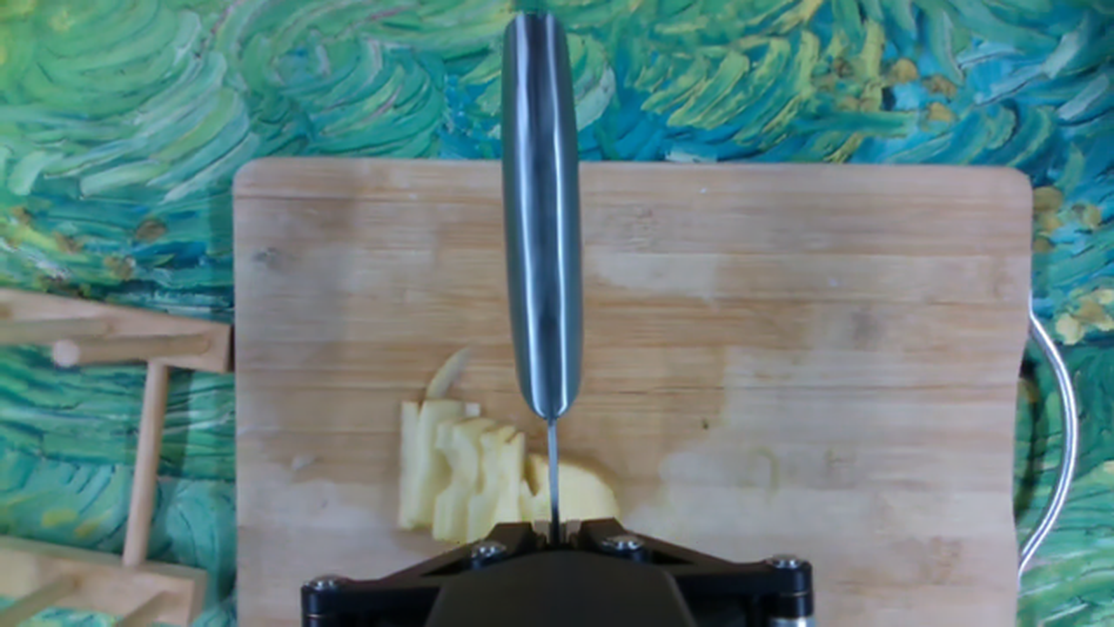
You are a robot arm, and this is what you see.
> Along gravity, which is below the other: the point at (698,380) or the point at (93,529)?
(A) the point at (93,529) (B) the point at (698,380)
A
